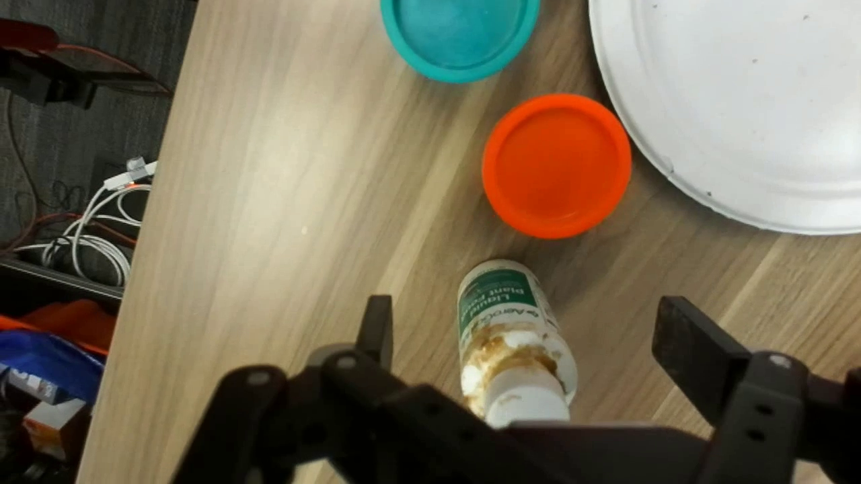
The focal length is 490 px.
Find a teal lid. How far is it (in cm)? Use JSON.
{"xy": [461, 33], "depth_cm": 16.5}
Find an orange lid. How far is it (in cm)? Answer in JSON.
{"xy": [557, 166], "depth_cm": 17.6}
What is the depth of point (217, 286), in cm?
25.1
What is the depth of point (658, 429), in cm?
9.6
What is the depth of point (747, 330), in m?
0.249
